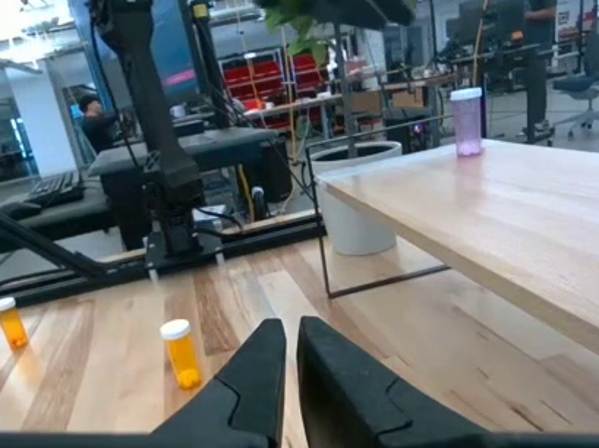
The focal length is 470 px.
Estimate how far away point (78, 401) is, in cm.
45.7
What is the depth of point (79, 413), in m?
0.438
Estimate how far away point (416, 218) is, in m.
0.315
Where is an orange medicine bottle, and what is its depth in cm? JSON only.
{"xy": [3, 306], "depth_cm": 58.6}
